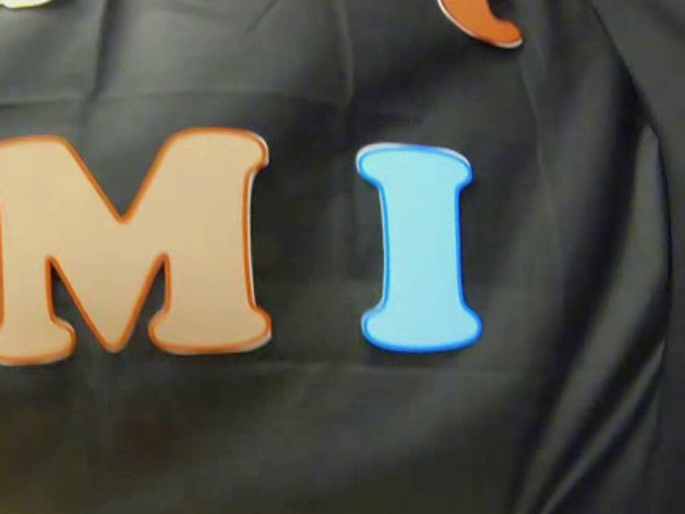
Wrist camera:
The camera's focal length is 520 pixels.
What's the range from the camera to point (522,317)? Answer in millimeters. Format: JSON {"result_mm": 695}
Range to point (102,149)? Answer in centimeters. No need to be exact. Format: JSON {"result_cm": 56}
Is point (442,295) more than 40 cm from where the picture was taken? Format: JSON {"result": true}
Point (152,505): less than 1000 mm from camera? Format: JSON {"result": true}
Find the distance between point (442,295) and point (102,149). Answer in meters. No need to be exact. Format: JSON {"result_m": 0.48}
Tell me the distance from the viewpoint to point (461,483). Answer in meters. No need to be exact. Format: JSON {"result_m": 0.66}
